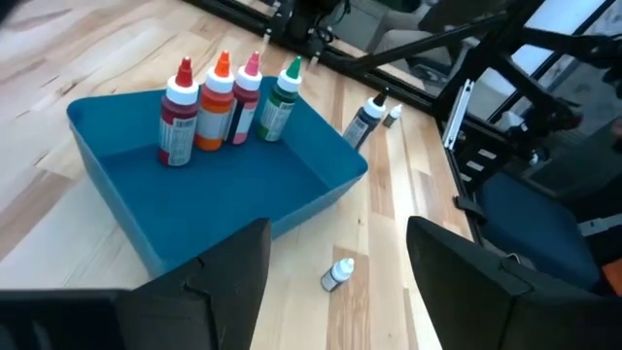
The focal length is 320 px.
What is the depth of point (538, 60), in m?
2.77
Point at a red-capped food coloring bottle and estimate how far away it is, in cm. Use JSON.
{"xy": [180, 107], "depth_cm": 29.3}
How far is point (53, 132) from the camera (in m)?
0.32
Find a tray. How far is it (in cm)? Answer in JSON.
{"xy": [180, 207], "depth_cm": 31.7}
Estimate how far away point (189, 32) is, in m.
0.55
